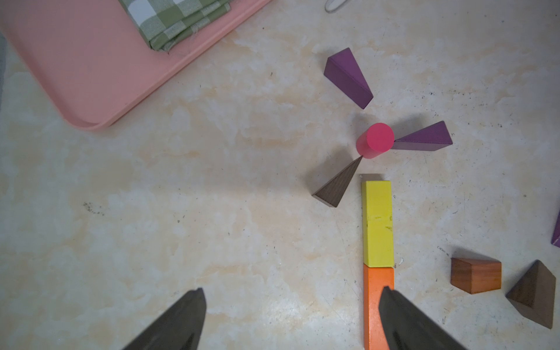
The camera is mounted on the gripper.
Which edge of the image, right or left, is the gripper closer to than the purple block at (343,72) is? left
Someone who gets it wrong says the yellow wooden bar at (376,198) is on which side of the gripper in the camera view, left or right? left
